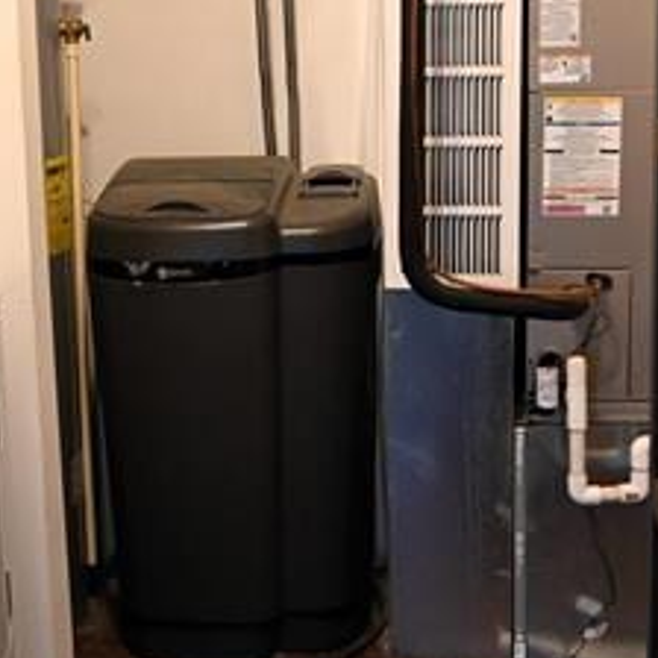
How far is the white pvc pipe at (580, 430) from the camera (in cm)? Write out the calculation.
Edges: (583, 355), (587, 507)
Real size ≈ 27.1 cm
Apparent size = √((587 − 583)² + (507 − 355)²) = 152 px
Focal length ≈ 1510 px
Depth = focal length × real size ÷ apparent size = 1510 × 27.1 ÷ 152 = 269.2 cm
